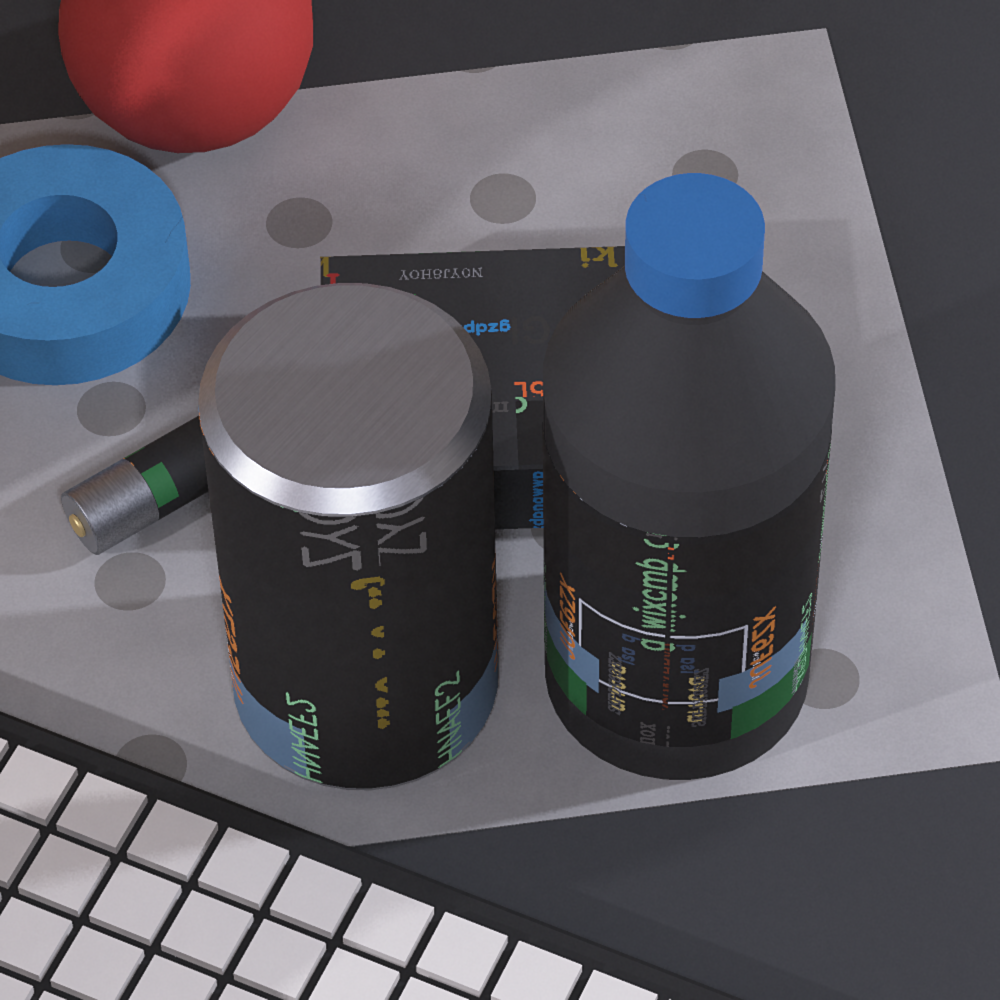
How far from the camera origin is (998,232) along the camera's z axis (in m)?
1.060

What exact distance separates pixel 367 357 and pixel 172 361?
0.166 meters

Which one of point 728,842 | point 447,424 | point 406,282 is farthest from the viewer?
point 406,282

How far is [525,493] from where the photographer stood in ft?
3.245

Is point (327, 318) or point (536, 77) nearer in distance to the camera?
point (327, 318)

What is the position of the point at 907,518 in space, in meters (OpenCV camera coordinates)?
(0.105, 0.005, 1.003)

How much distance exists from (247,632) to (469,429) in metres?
0.085

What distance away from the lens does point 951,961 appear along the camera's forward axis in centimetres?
92.6

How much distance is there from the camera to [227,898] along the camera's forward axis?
92.2 cm

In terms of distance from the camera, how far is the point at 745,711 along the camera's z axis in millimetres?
938

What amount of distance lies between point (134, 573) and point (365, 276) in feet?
0.325

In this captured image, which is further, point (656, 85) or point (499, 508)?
point (656, 85)

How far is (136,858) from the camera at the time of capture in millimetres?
927

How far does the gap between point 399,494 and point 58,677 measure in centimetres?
15.3

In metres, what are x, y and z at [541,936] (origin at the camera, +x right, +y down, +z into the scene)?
(0.010, 0.102, 0.915)

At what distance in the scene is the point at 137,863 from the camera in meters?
0.928

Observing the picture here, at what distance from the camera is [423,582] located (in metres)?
0.889
